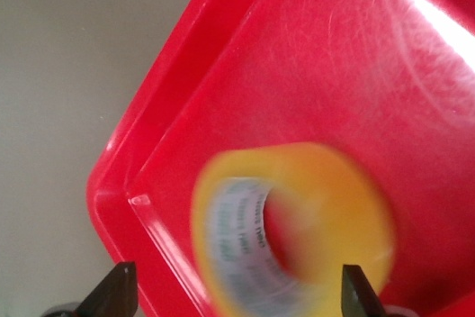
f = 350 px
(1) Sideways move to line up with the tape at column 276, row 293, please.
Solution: Right: 1.8cm
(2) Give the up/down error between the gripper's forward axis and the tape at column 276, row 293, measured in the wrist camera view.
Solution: Down: 3.2cm
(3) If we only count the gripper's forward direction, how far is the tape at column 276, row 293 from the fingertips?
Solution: About 3.8cm
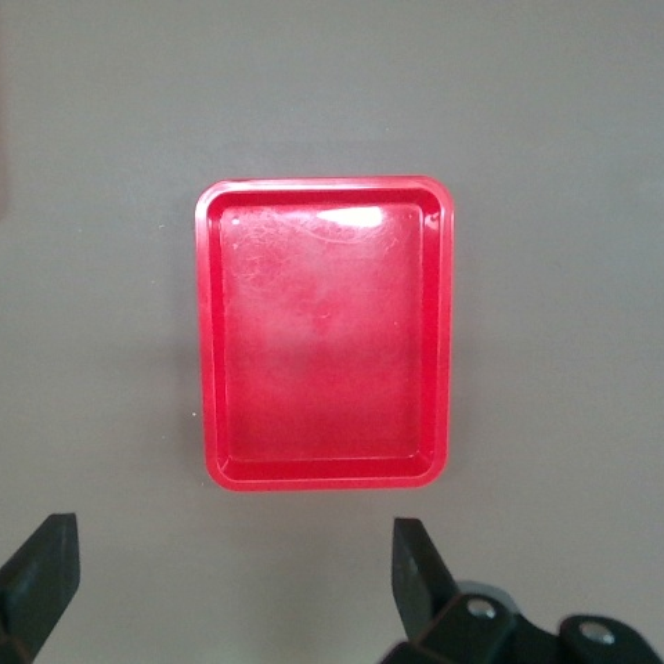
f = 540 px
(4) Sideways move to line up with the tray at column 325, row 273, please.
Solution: Right: 6.9cm
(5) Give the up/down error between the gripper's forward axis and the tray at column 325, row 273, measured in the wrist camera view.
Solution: Up: 7.7cm
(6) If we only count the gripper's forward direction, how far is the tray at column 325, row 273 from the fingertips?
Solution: About 42.8cm
